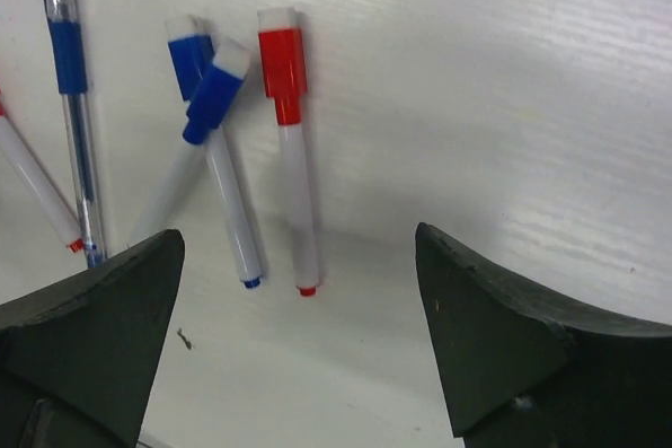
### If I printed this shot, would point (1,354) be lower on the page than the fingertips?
Yes.

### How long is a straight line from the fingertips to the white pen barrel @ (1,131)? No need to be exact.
15 cm.

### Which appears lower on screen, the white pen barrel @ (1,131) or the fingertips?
The fingertips.

